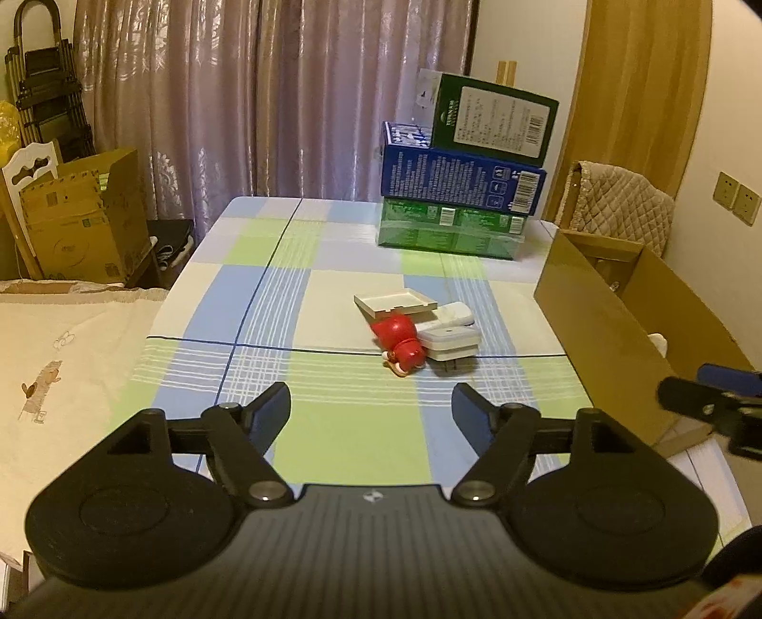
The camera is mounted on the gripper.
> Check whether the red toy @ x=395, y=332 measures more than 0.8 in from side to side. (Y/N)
Y
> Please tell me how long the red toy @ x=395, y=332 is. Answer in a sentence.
The object referred to as the red toy @ x=395, y=332 is roughly 2.6 in long.
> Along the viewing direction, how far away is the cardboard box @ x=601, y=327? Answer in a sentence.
From the viewpoint of this photo, the cardboard box @ x=601, y=327 is 14.6 in away.
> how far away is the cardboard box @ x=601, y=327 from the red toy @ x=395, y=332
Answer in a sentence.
The red toy @ x=395, y=332 and the cardboard box @ x=601, y=327 are 10.1 in apart.
